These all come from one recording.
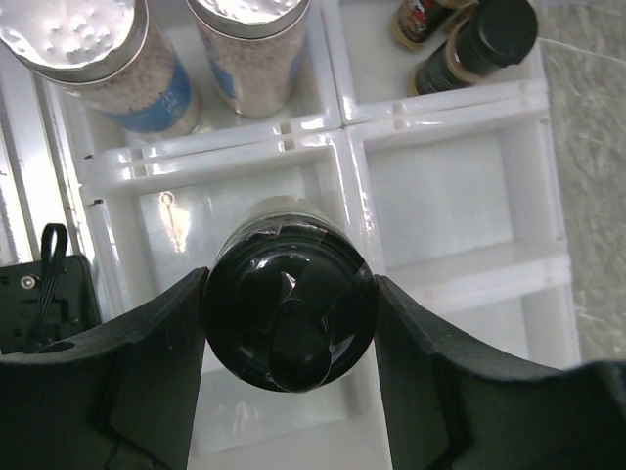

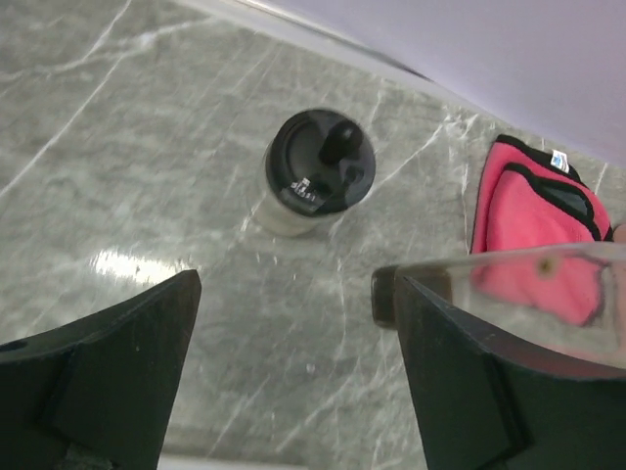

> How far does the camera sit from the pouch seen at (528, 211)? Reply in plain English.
The depth is 363 millimeters.
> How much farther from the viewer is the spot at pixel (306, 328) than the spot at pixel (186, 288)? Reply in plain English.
I'd say 180 millimeters.
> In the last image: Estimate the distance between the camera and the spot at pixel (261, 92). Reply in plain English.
Roughly 328 millimeters from the viewpoint.
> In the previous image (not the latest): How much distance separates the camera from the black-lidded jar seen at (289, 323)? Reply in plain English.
The black-lidded jar seen at (289, 323) sits about 113 millimeters away.
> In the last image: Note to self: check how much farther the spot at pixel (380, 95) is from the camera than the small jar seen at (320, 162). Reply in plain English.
The spot at pixel (380, 95) is farther by 149 millimeters.
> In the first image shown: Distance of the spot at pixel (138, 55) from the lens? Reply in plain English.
164 millimeters from the camera.
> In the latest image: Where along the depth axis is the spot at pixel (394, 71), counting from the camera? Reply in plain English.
Approximately 368 millimeters.
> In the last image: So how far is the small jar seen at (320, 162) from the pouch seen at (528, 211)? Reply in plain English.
About 253 millimeters.
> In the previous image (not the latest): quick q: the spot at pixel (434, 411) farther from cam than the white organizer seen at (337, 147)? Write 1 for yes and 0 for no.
0
